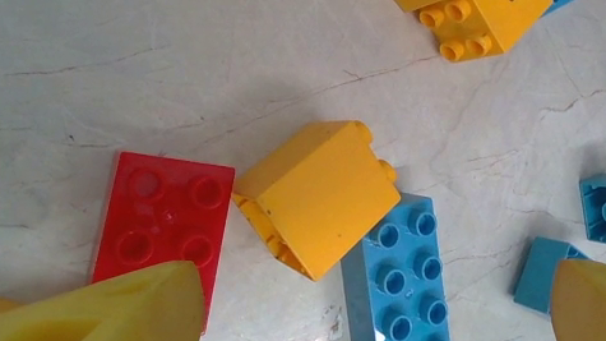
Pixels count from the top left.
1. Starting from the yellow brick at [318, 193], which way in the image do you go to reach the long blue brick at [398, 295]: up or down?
Down
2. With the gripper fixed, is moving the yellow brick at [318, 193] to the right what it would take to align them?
Yes
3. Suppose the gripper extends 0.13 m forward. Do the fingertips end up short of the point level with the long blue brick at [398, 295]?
No
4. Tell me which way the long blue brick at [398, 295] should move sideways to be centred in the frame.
Left
